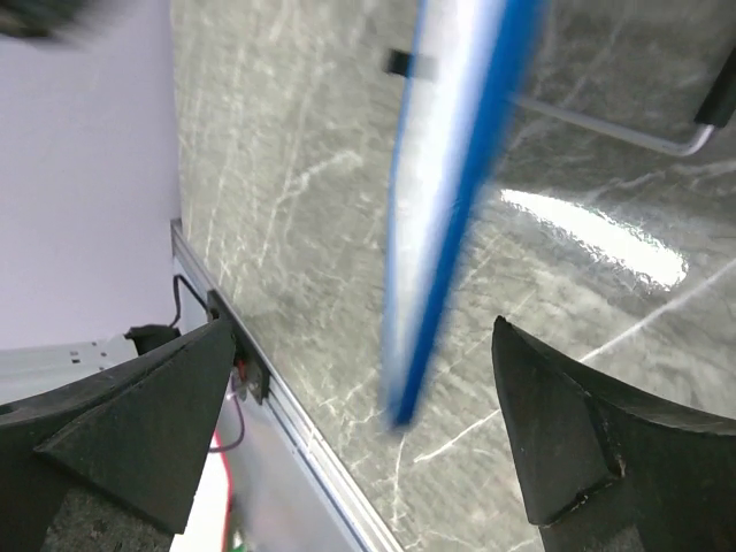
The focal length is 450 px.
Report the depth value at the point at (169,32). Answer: ~64.2 centimetres
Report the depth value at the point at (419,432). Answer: ~35.5 centimetres
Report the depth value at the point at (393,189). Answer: ~31.8 centimetres
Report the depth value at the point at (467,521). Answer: ~33.0 centimetres
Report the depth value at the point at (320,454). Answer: ~51.4 centimetres
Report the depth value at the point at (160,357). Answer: ~10.6 centimetres
